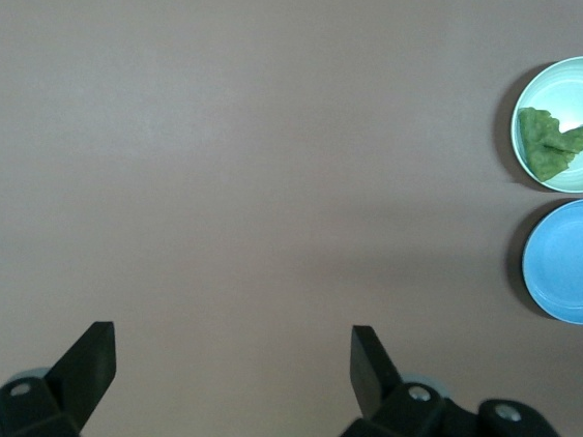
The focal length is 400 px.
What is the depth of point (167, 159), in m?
0.631
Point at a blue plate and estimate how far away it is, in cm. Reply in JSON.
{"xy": [556, 250], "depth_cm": 61.1}
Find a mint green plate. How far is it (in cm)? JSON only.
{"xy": [558, 90], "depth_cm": 59.7}
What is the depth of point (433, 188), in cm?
62.4
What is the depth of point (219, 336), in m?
0.652
